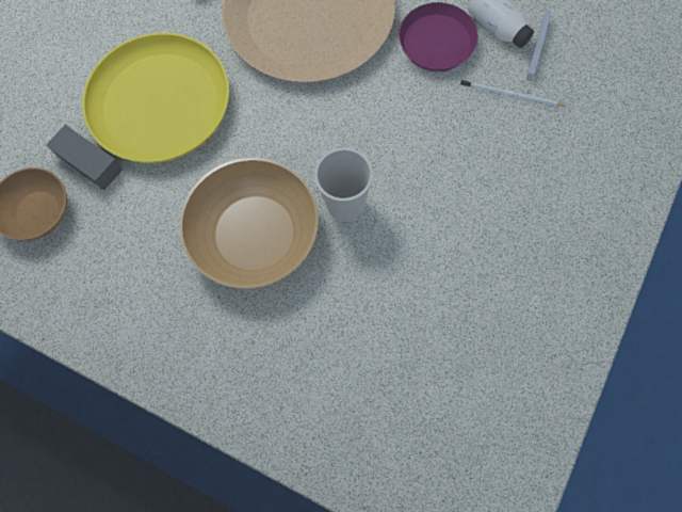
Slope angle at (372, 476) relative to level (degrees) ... 0
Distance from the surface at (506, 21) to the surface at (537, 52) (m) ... 0.062
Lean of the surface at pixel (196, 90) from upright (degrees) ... 90
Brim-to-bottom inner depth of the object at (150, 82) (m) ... 0.021
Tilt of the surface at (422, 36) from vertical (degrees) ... 90
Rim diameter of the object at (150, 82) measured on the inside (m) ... 0.197
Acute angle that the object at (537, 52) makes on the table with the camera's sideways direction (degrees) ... 72
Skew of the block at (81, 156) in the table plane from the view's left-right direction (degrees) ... 36
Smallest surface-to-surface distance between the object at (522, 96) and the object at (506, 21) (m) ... 0.064
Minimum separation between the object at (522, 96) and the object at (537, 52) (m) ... 0.026
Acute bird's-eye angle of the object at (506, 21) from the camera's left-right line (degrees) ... 48
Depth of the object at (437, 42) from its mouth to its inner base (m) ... 0.017
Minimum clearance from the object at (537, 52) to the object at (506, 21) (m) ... 0.008
